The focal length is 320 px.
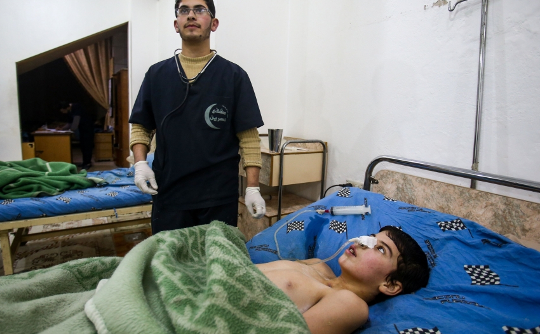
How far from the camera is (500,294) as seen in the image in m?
1.05

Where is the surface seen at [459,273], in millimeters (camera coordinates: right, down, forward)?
(695, 395, 1188)

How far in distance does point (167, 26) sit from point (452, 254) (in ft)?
12.4

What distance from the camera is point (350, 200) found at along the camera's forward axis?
5.67 ft

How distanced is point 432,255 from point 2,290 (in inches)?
56.3

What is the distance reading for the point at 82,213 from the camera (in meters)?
2.18

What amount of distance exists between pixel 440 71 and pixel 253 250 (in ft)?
4.61

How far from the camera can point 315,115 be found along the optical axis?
2708mm

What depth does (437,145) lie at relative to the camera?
180 centimetres

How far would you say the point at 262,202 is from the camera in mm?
1622

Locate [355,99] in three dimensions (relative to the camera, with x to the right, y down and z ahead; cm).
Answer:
(61, -49, 231)

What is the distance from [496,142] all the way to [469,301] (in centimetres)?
85

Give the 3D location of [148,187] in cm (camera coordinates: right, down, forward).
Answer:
(-61, 10, 158)

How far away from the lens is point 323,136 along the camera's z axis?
2.63 meters

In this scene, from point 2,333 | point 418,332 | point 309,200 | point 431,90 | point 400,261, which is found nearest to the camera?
point 2,333

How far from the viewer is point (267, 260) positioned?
150 centimetres

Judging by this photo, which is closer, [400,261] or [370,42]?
[400,261]

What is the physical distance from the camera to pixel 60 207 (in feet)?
6.89

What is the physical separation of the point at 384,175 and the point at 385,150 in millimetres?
189

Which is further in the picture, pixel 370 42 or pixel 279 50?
pixel 279 50

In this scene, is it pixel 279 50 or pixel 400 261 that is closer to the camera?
pixel 400 261

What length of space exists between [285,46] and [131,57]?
226 cm

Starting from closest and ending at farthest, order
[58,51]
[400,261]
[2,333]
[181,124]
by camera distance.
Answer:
[2,333] → [400,261] → [181,124] → [58,51]
